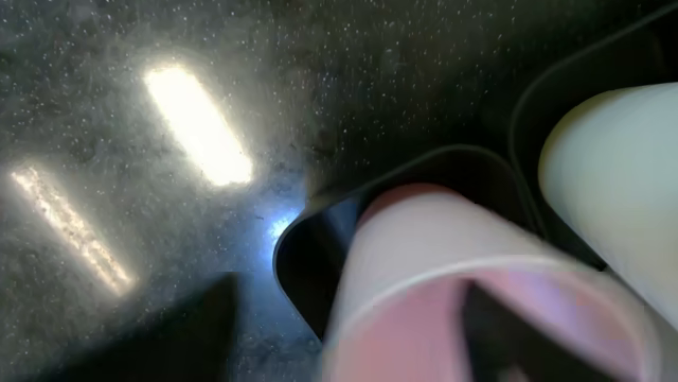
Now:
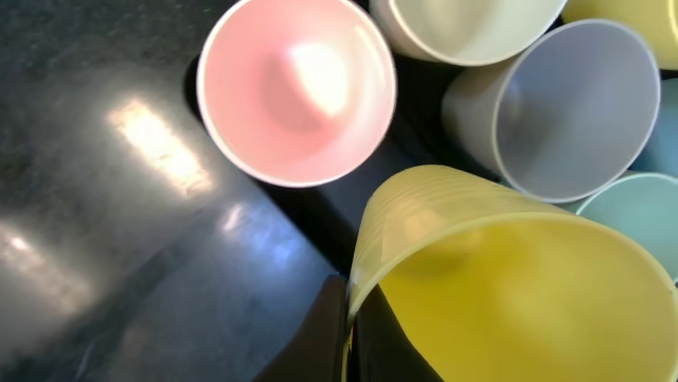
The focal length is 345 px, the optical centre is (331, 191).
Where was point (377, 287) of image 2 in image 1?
on the gripper
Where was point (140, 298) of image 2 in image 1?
out of view
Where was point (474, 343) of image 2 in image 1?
out of view
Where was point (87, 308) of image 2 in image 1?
out of view
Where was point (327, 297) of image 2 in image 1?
on the gripper
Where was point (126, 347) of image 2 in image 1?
out of view
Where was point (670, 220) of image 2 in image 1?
out of view
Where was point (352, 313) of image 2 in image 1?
on the gripper
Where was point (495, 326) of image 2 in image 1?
out of view
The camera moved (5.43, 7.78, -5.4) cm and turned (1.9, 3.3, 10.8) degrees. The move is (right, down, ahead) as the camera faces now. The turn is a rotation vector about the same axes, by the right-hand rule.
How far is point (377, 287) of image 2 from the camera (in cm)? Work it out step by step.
In image 1: it moves with the camera, so can't triangulate
Estimated depth: about 9.0 cm
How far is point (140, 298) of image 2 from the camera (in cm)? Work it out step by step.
In image 1: out of view, so can't triangulate
Estimated depth: about 24.4 cm
